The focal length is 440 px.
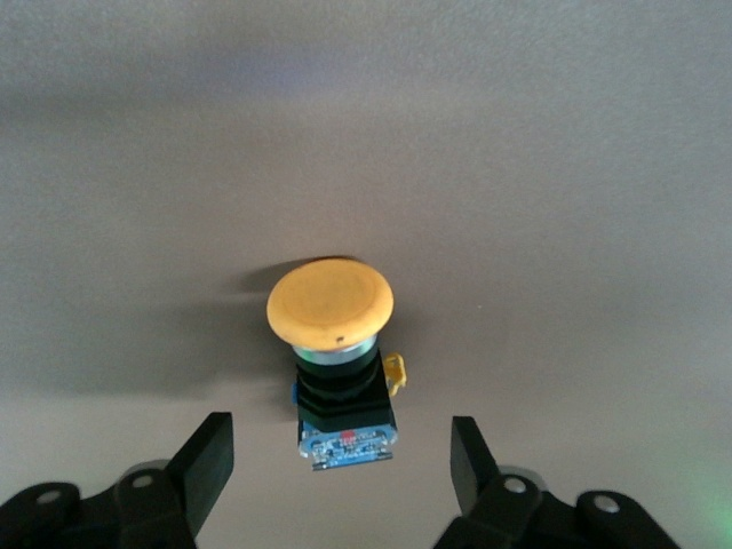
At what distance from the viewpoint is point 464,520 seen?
8.9cm

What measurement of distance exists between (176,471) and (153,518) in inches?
1.18

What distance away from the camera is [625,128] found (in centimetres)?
13.5

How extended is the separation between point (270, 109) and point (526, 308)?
0.12 m

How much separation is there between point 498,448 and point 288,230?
0.16 meters

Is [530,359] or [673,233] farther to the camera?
[530,359]

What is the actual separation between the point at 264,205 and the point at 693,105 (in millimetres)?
134

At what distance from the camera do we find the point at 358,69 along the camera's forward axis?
11.7cm

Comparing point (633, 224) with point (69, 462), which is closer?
point (633, 224)

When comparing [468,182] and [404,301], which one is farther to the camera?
[404,301]

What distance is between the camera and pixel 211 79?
4.47 inches

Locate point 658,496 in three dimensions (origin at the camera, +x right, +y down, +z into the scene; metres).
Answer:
(0.182, 0.137, 0.277)

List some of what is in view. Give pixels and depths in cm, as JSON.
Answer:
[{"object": "button", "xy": [329, 343], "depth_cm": 12.2}]

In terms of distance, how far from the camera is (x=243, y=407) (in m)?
0.18

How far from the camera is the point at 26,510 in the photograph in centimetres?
9.6

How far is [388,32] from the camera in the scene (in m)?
0.11

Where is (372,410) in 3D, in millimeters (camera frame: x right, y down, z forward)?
(1, 44, 149)

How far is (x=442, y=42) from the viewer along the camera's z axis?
115 mm
